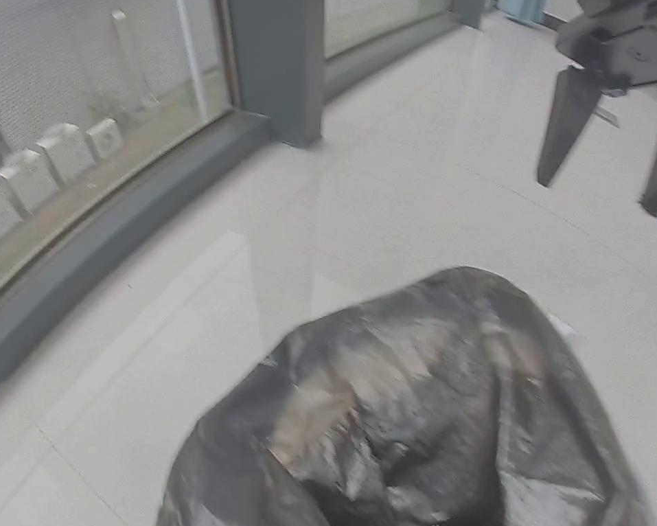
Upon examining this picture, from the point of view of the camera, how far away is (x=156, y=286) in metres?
0.454

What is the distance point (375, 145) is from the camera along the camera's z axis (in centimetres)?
71.4

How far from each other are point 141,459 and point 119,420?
0.183ft

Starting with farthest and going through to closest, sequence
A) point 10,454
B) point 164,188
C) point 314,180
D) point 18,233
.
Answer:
point 314,180, point 164,188, point 18,233, point 10,454

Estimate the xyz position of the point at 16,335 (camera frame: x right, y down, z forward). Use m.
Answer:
(-0.396, 0.070, 0.344)

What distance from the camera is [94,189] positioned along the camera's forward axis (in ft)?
1.566

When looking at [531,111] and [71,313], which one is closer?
[71,313]

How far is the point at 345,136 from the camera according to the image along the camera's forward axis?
28.72 inches

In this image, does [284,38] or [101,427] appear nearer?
[101,427]

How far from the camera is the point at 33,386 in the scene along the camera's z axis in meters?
0.335

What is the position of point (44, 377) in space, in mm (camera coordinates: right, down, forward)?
(-360, 128, 346)

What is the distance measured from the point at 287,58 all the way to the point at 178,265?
383 millimetres

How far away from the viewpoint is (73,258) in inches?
16.49

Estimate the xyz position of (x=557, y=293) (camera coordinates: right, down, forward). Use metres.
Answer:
(0.347, 0.028, 0.513)

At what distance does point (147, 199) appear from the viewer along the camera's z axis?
500mm

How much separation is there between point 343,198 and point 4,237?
0.502 m

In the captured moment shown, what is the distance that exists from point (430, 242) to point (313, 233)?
0.172 m

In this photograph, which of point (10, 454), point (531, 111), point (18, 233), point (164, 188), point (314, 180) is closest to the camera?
point (10, 454)

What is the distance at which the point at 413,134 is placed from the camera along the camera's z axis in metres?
0.758

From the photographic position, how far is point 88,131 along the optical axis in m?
0.435

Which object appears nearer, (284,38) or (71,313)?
(71,313)

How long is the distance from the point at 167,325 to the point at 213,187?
10.85 inches

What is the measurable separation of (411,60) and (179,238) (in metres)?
0.951
